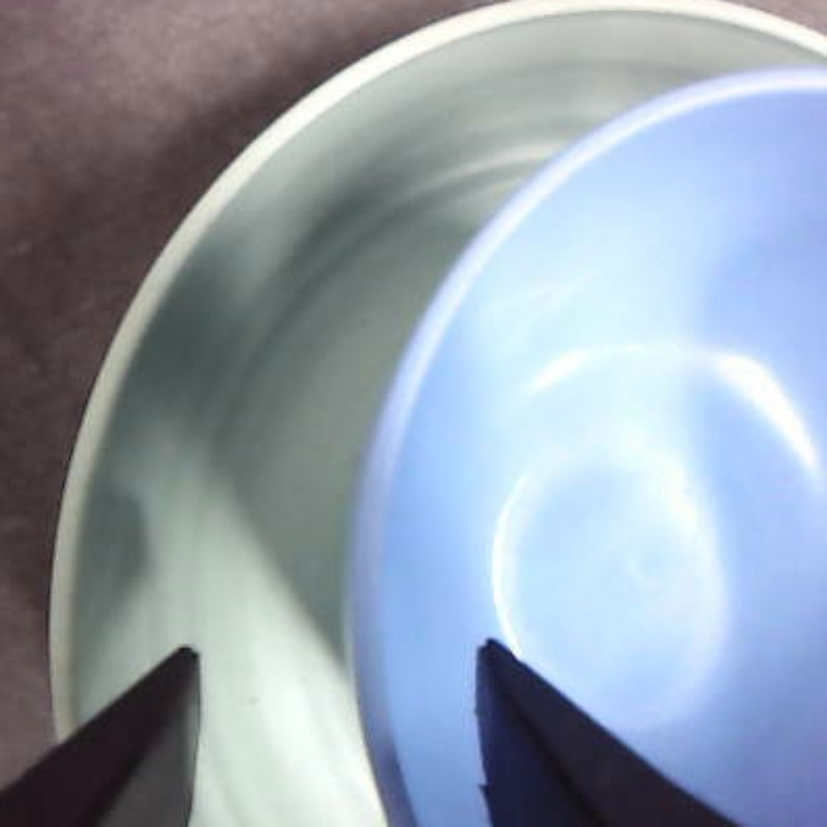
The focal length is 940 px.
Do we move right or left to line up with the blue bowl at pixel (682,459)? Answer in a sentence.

To bring the tool in line with the blue bowl at pixel (682,459), nudge it right.

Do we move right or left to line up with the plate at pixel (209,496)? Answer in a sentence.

To bring the tool in line with the plate at pixel (209,496), nudge it left.

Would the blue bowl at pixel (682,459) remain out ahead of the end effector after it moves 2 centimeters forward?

yes

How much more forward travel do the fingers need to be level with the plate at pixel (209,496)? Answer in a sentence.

The remaining forward travel before the fingers are even with the plate at pixel (209,496) is 32 millimeters.

